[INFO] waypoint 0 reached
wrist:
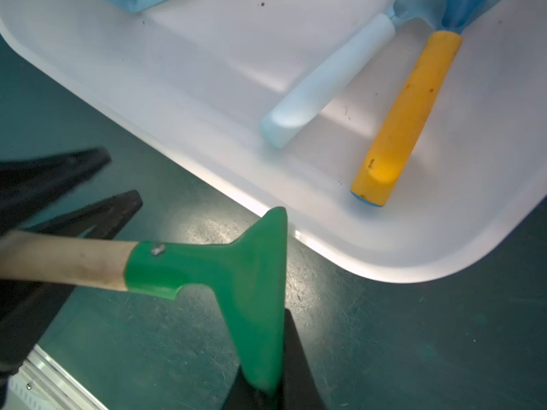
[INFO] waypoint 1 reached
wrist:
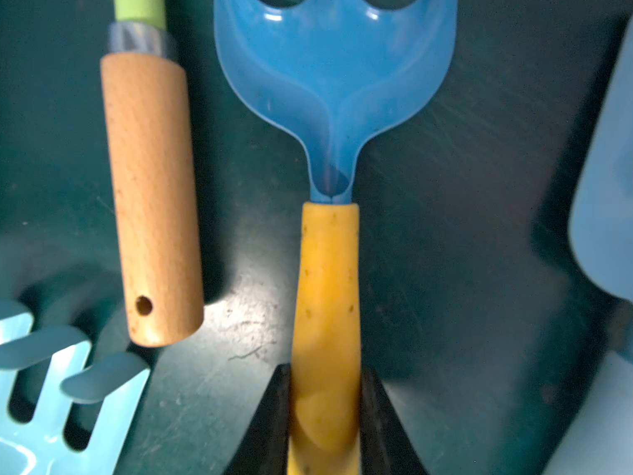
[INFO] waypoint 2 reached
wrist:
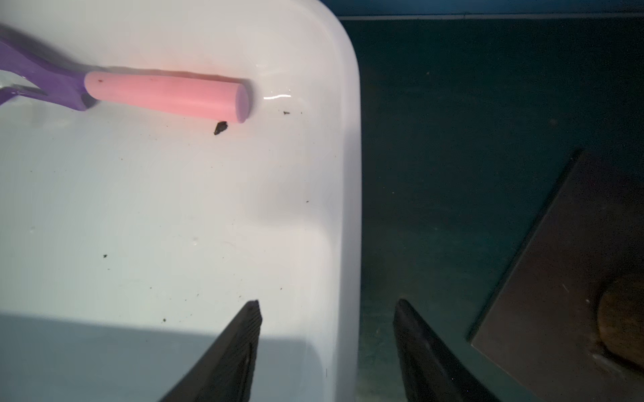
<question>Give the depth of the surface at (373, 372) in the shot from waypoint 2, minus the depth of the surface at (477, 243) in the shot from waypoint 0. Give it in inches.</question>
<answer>1.5</answer>
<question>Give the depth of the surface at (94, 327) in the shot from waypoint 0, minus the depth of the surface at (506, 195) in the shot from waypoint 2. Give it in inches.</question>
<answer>5.5</answer>
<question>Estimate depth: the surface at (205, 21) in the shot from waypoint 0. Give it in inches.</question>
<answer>7.3</answer>
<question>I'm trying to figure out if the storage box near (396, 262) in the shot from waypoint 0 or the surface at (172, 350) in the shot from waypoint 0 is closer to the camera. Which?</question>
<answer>storage box near (396, 262) in the shot from waypoint 0</answer>
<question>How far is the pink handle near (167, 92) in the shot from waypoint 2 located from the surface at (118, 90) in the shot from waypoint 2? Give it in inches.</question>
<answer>1.4</answer>
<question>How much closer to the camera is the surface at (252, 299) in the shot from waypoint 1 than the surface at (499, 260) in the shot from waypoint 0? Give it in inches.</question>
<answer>2.7</answer>
